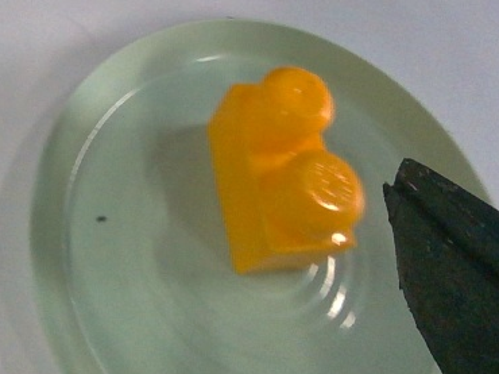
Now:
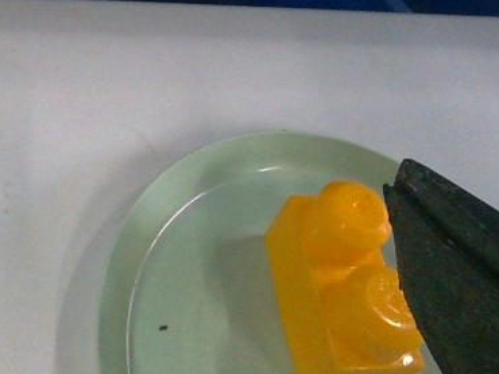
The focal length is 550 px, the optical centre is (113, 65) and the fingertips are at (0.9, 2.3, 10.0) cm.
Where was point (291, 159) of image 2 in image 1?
[236, 48]
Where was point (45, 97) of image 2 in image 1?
out of view
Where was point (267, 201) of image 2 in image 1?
[210, 90]
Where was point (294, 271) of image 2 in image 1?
[234, 158]
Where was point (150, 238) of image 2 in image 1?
[88, 130]
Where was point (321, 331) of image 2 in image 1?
[257, 215]
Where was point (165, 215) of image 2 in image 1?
[104, 107]
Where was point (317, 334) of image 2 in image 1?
[253, 218]
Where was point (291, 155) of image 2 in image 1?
[236, 44]
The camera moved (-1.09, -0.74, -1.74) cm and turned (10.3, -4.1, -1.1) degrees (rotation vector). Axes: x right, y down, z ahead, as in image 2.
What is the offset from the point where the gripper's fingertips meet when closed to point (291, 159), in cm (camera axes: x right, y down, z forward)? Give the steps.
Match in image 1: (236, 48)
Lens distortion: small, but the parallax is too slight for a reliable depth
Depth by eye ≈ 25.9 cm
Right of the camera = (x − centre x) × depth / focal length = (291 − 113) × 25.9 / 550 = 8.4 cm
Down from the camera = (y − centre y) × depth / focal length = (159 − 65) × 25.9 / 550 = 4.4 cm
From the fingertips = (right, down, depth) − fingertips = (8.4, 4.4, 25.9) − (0.9, 2.3, 10.0) = (7.5, 2.1, 15.9) cm
Would closing now pinch that exact spot? no
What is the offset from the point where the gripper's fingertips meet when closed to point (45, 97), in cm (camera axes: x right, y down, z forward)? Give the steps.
Match in image 1: out of view, so can't triangulate
Depth by eye ≈ 28.6 cm
Right of the camera = (x − centre x) × depth / focal length = (45 − 113) × 28.6 / 550 = -3.5 cm
Down from the camera = (y − centre y) × depth / focal length = (97 − 65) × 28.6 / 550 = 1.7 cm
From the fingertips = (right, down, depth) − fingertips = (-3.5, 1.7, 28.6) − (0.9, 2.3, 10.0) = (-4.4, -0.6, 18.6) cm
Would closing now pinch that exact spot? no
